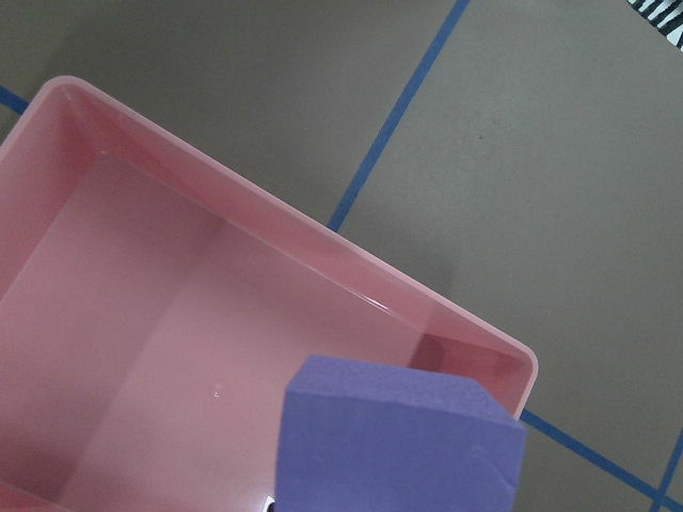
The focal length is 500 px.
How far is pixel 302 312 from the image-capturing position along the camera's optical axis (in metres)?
0.373

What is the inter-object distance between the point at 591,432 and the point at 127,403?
38.1 centimetres

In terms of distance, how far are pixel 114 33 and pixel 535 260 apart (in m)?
0.376

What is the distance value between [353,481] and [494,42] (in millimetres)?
430

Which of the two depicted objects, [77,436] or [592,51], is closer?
[77,436]

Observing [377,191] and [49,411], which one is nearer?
[49,411]

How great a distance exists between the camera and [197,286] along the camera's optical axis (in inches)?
13.94

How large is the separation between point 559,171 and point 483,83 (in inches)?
4.07

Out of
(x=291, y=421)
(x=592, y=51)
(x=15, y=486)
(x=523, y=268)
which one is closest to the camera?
(x=291, y=421)

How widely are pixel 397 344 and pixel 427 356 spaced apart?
2.8cm

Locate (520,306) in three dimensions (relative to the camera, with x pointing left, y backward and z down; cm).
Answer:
(-15.2, -42.3, 4.1)

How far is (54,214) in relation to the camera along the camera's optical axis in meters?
0.330

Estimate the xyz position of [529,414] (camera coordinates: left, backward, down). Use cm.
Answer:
(-15.9, -41.7, 13.2)

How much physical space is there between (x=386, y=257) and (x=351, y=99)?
129mm

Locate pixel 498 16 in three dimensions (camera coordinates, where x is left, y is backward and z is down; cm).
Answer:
(-13.9, -43.6, -21.3)

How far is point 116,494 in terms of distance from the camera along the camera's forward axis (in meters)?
0.332

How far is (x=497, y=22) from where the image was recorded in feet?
1.428

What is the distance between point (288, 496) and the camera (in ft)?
0.316

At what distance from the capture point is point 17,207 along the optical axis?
0.915ft

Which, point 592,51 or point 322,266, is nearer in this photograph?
point 322,266

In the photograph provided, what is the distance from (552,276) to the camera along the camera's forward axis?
0.433 m

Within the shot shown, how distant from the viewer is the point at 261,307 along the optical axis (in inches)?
14.37

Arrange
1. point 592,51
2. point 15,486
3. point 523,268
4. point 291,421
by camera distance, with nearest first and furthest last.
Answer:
point 291,421, point 15,486, point 523,268, point 592,51
